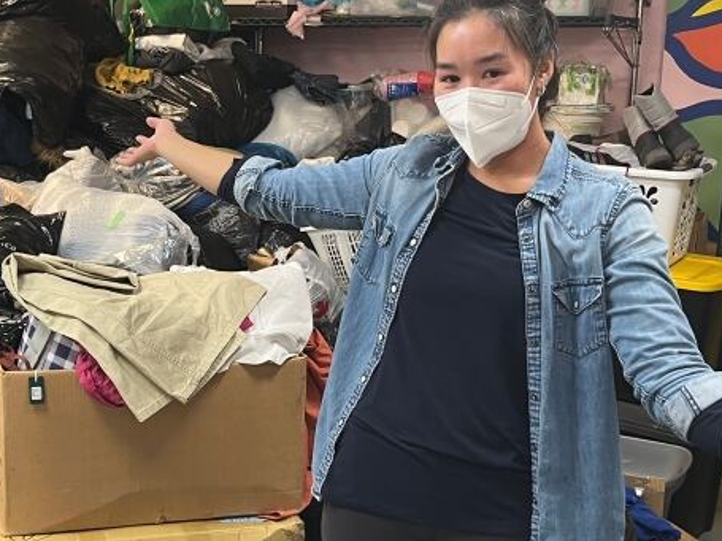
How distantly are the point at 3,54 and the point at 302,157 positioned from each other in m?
1.04

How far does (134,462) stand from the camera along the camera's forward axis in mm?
2013

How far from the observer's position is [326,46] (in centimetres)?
399

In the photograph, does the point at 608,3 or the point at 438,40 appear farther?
the point at 608,3

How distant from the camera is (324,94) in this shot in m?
3.53

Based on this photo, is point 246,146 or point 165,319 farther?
point 246,146

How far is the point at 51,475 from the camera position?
6.38ft

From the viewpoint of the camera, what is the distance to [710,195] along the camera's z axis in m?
3.43

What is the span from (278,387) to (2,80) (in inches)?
61.2

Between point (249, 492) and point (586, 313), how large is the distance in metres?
1.14

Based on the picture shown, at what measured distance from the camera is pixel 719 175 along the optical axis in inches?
134

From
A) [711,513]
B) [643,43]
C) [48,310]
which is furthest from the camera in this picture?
[643,43]

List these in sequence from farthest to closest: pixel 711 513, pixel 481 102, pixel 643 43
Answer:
pixel 643 43
pixel 711 513
pixel 481 102

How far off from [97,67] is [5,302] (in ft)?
4.33

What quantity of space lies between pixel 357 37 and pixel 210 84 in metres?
0.79

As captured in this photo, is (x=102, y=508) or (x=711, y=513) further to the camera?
(x=711, y=513)

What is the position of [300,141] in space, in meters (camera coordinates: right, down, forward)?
(-0.21, -0.46, 3.45)

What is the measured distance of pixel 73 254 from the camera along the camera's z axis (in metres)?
2.71

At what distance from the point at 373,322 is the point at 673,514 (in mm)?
1907

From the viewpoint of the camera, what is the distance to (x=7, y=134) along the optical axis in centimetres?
311

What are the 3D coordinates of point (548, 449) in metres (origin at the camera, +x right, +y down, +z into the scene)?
(0.23, 0.22, 1.21)

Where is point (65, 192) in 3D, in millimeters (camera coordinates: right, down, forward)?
(-875, -231, 2876)

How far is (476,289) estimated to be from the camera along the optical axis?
4.06 feet
